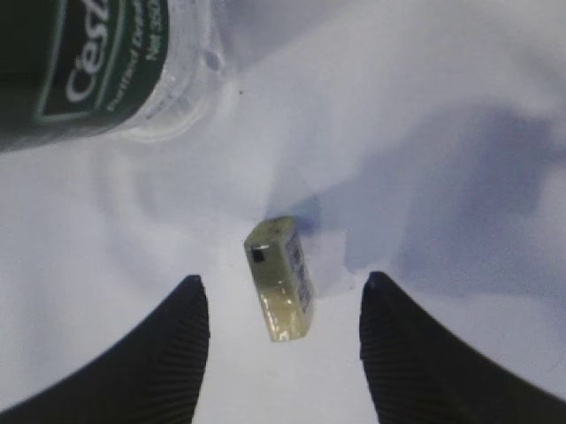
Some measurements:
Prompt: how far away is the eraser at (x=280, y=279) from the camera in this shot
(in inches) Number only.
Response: 5.0

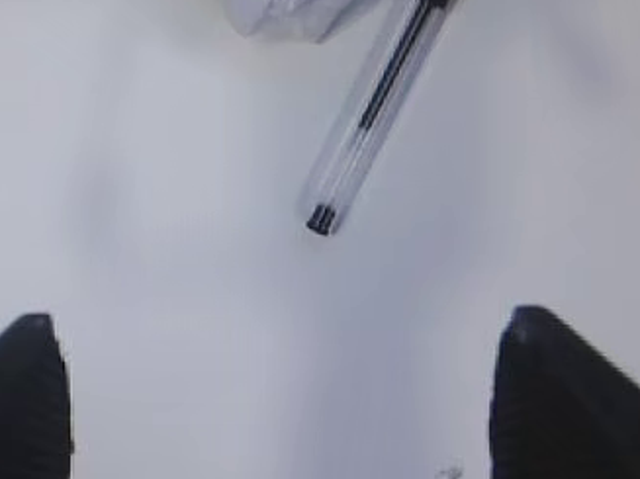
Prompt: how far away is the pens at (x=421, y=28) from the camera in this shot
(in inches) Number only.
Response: 12.3

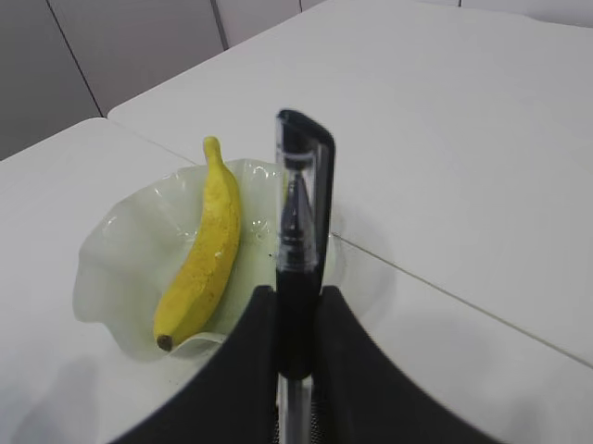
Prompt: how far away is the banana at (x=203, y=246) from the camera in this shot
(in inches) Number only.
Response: 15.6

